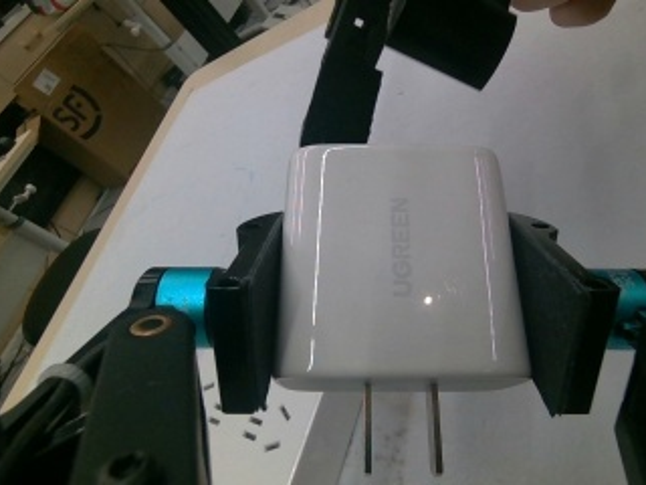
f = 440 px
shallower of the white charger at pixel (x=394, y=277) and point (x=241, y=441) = white charger at pixel (x=394, y=277)
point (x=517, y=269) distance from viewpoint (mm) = 86
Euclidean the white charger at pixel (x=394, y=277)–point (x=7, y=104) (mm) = 2649
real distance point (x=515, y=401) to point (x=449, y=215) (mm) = 113
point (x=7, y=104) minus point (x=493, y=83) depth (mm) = 1898
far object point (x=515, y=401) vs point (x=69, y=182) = point (x=69, y=182)
